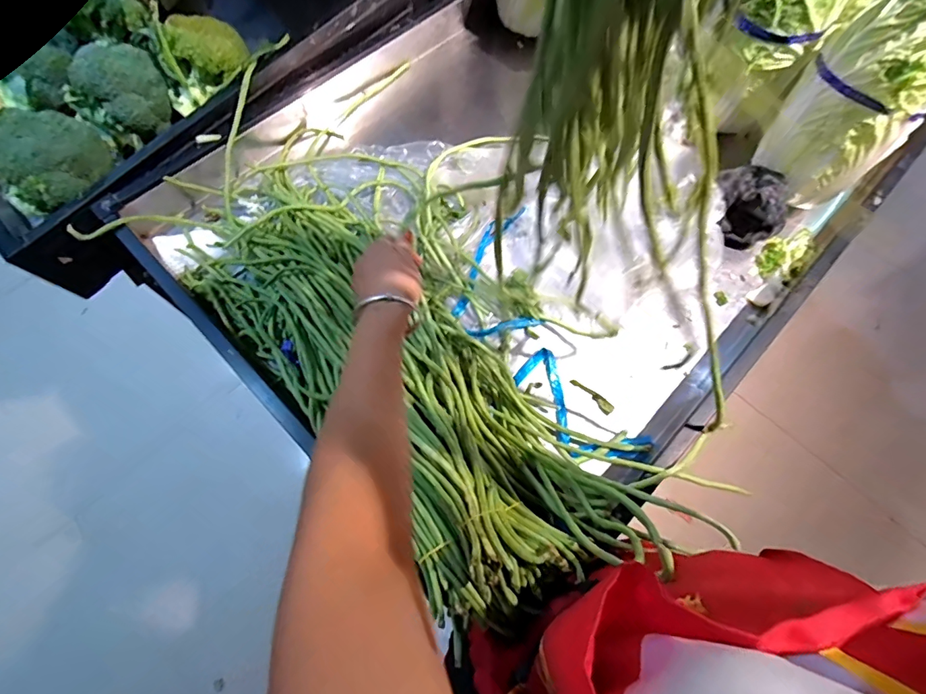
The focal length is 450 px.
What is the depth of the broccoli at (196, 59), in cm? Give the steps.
Edge pixels: (185, 14), (185, 116)
True size ≈ 15.6 cm
Size in the image = 116 − 14 = 102 px
Depth = focal length × true size ÷ size in the image = 450 × 15.6 ÷ 102 = 68.8 cm
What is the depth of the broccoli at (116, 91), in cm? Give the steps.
Edge pixels: (76, 52), (170, 122)
True size ≈ 17.7 cm
Size in the image = √((170 − 76)² + (122 − 52)²) = 117 px
Depth = focal length × true size ÷ size in the image = 450 × 17.7 ÷ 117 = 68.1 cm
